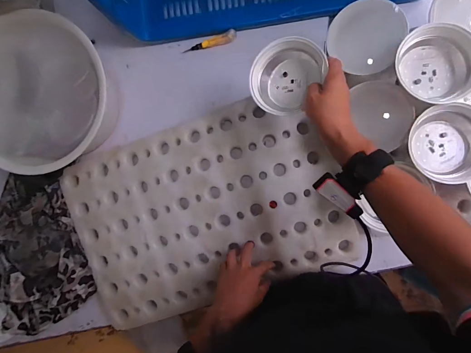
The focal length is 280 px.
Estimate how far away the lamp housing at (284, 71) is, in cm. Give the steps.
Opposite edges: (289, 36), (289, 114)
Actual size ≈ 12.0 cm
Size in the image = 114 − 36 = 78 px
Depth = focal length × actual size / size in the image = 280 × 12.0 / 78 = 43.1 cm
